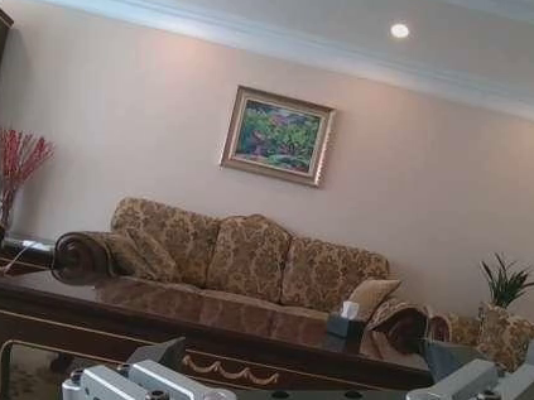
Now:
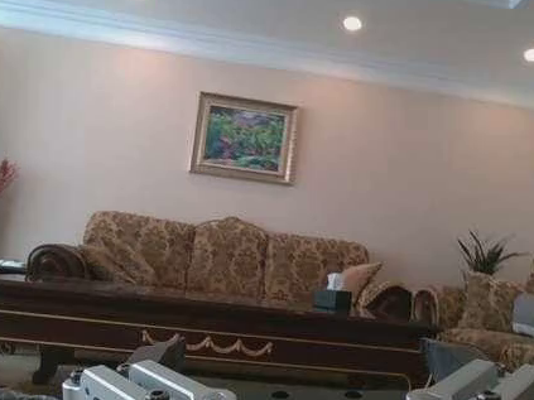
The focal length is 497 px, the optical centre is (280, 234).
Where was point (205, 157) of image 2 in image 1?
[237, 151]
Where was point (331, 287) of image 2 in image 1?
[344, 314]
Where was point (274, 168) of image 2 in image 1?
[304, 169]
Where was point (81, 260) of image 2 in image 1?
[106, 250]
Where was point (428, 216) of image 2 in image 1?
[455, 233]
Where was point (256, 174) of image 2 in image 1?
[286, 174]
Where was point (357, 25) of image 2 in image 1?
[404, 33]
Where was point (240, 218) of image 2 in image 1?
[265, 217]
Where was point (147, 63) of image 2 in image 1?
[188, 51]
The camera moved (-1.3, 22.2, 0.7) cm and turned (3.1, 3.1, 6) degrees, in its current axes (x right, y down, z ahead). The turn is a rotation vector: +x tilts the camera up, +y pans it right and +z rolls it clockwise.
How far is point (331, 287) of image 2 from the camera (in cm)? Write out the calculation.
In image 1: (344, 314)
Lens distortion: small
Without the rotation = (344, 314) rotated by (-3.1, -3.1, -6) degrees = (327, 335)
Disparity in y = 335 − 287 = 48 px
Pixels from centre = 335 − 234 = 101 px
Depth = (focal length × move down − pixels from centre × move ahead) / disparity = (497 × 22.2 − 101 × 0.7) / 48 = (11033.4 − 70.7) / 48 = 10962.7 / 48 = 228.4 cm
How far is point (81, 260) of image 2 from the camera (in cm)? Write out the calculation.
In image 1: (106, 250)
Lens distortion: small
Without the rotation = (106, 250) rotated by (-3.1, -3.1, -6) degrees = (79, 298)
Disparity in y = 298 − 260 = 38 px
Pixels from centre = 298 − 234 = 64 px
Depth = (focal length × move down − pixels from centre × move ahead) / disparity = (497 × 22.2 − 64 × 0.7) / 38 = (11033.4 − 44.8) / 38 = 10988.6 / 38 = 289.2 cm
